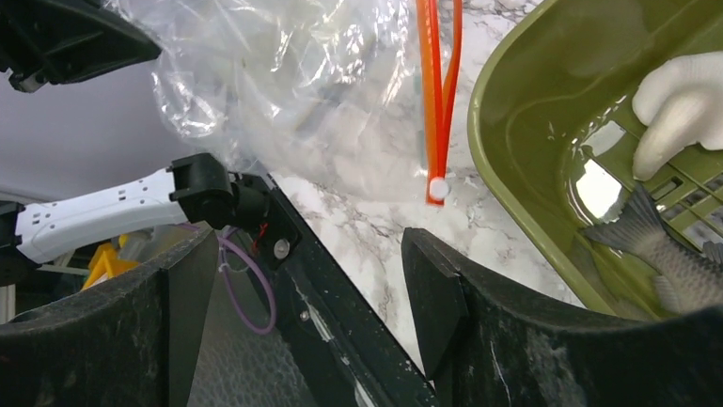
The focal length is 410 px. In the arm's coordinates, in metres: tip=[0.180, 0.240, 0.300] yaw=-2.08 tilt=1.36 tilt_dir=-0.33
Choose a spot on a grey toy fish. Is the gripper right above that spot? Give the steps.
Grey toy fish: at (690, 282)
Spot straight below the gripper: (536, 306)
Error right in the image ≈ 0.106 m
Error up in the image ≈ 0.001 m
Image right, in the arm's axes = (cos(yaw), sin(yaw)) = (cos(-2.08), sin(-2.08)) = (-0.487, -0.873)
Image up, in the arm's axes = (-sin(yaw), cos(yaw)) = (0.873, -0.487)
Move = error right * image right + error up * image up = 0.106 * (-0.487, -0.873) + 0.001 * (0.873, -0.487) = (-0.051, -0.093) m
New position = tip + move = (0.180, 0.240) + (-0.051, -0.093) = (0.129, 0.147) m
Distance to move = sqrt((-0.051)^2 + (-0.093)^2) = 0.106 m
Lined up (within 0.02 m)? 0.106 >= 0.02, so no
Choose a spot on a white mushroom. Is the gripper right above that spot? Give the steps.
White mushroom: at (679, 99)
Spot straight below the gripper: (536, 306)
Error right in the image ≈ 0.134 m
Error up in the image ≈ 0.116 m
Image right, in the arm's axes = (cos(yaw), sin(yaw)) = (cos(-2.08), sin(-2.08)) = (-0.487, -0.873)
Image up, in the arm's axes = (-sin(yaw), cos(yaw)) = (0.873, -0.487)
Move = error right * image right + error up * image up = 0.134 * (-0.487, -0.873) + 0.116 * (0.873, -0.487) = (0.036, -0.173) m
New position = tip + move = (0.180, 0.240) + (0.036, -0.173) = (0.216, 0.067) m
Distance to move = sqrt(0.036^2 + (-0.173)^2) = 0.177 m
Lined up (within 0.02 m)? 0.177 >= 0.02, so no
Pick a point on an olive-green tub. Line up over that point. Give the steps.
Olive-green tub: at (635, 12)
Spot straight below the gripper: (536, 306)
Error right in the image ≈ 0.127 m
Error up in the image ≈ 0.167 m
Image right, in the arm's axes = (cos(yaw), sin(yaw)) = (cos(-2.08), sin(-2.08)) = (-0.487, -0.873)
Image up, in the arm's axes = (-sin(yaw), cos(yaw)) = (0.873, -0.487)
Move = error right * image right + error up * image up = 0.127 * (-0.487, -0.873) + 0.167 * (0.873, -0.487) = (0.084, -0.192) m
New position = tip + move = (0.180, 0.240) + (0.084, -0.192) = (0.264, 0.048) m
Distance to move = sqrt(0.084^2 + (-0.192)^2) = 0.210 m
Already lined up (within 0.02 m)? 0.210 >= 0.02, so no
